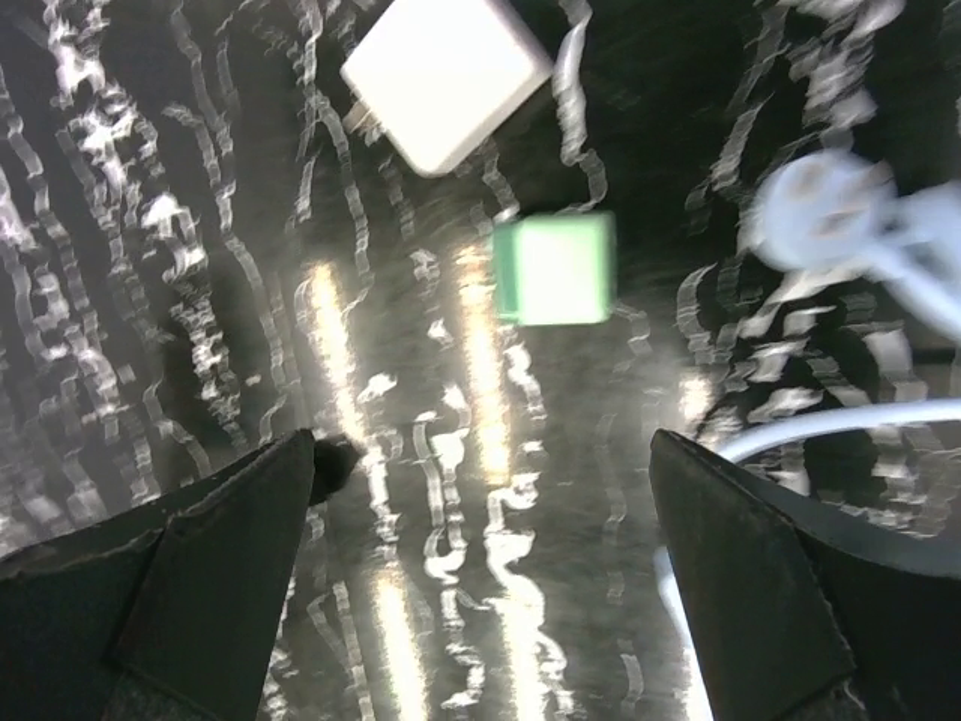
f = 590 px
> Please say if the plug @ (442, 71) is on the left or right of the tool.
left
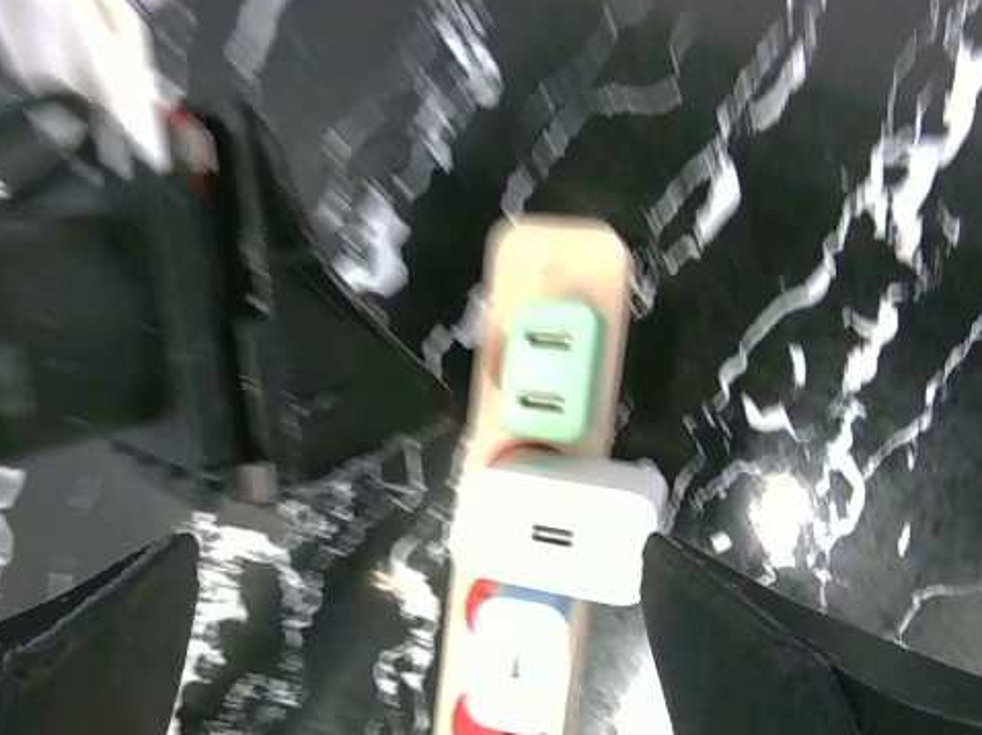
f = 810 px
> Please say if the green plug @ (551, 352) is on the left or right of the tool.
right
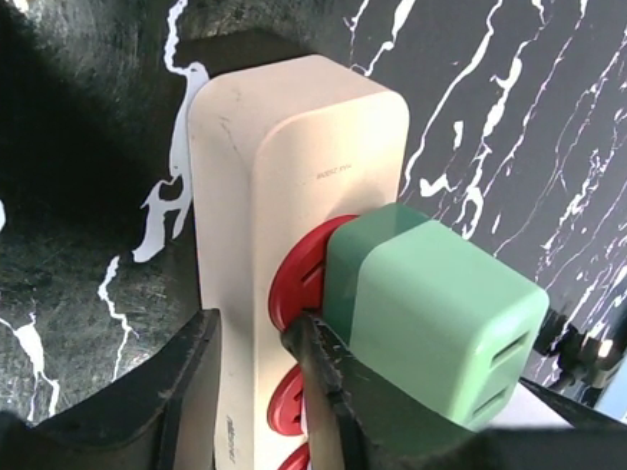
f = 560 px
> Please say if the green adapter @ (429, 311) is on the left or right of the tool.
right
